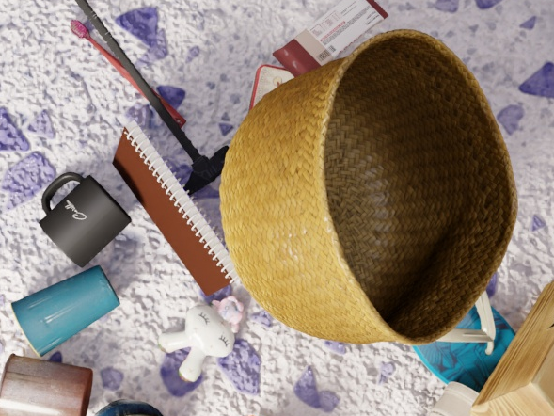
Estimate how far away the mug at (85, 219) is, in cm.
108.0
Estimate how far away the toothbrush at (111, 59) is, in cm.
108.8
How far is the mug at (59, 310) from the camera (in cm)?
108.8
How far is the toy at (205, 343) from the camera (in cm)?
110.5
